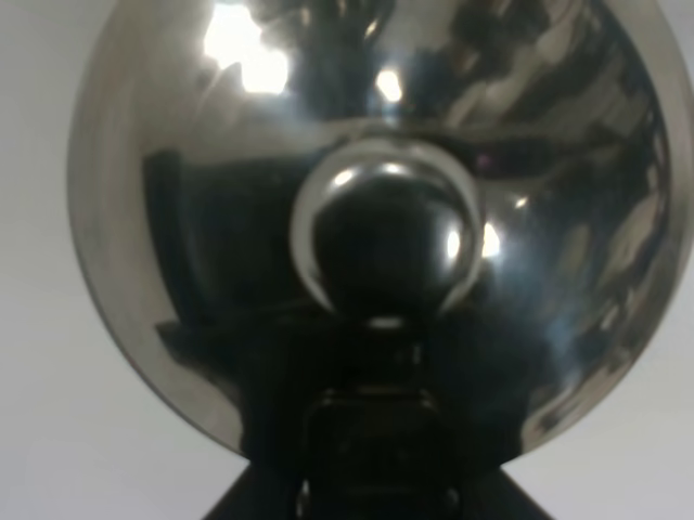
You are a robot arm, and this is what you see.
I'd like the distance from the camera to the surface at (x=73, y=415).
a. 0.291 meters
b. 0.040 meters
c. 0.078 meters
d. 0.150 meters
a
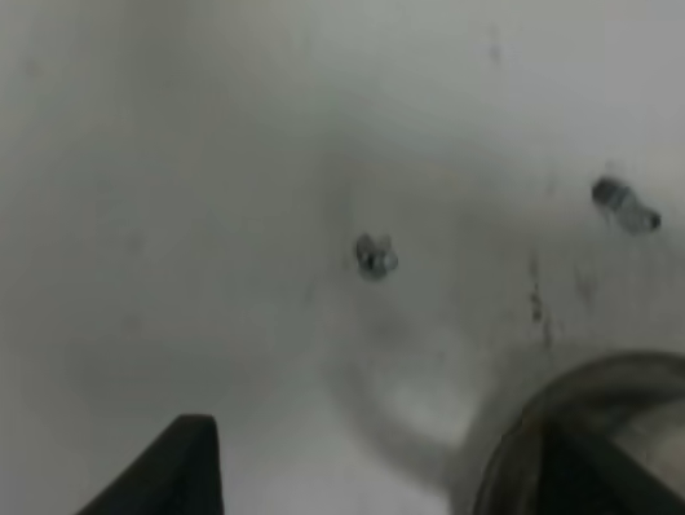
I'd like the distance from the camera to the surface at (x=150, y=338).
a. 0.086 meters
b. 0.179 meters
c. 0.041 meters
b
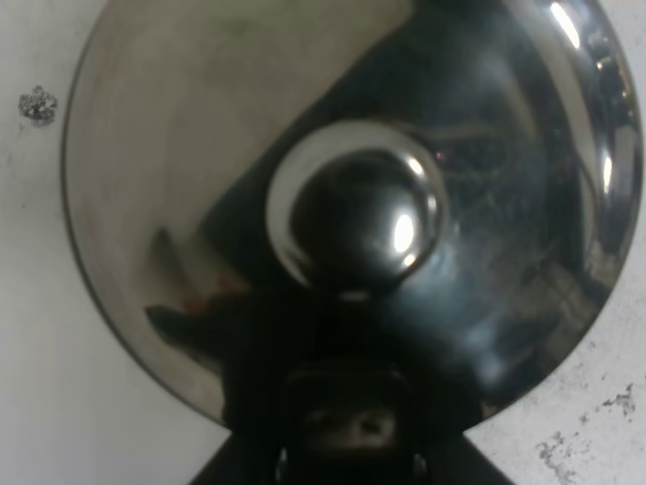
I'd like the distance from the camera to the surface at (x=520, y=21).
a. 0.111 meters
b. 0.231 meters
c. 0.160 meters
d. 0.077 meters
c
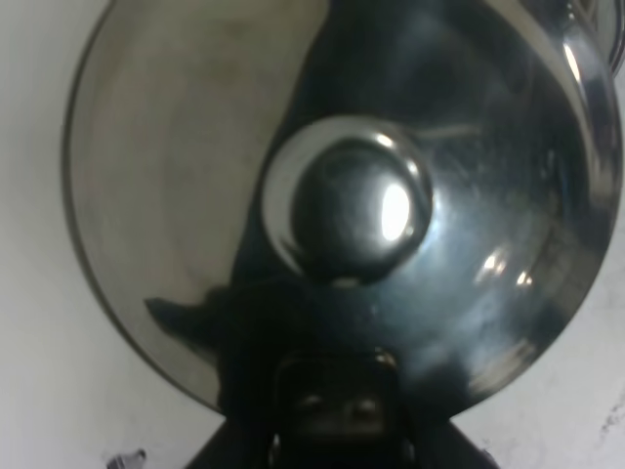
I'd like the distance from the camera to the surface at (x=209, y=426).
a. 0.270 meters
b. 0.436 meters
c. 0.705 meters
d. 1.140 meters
a
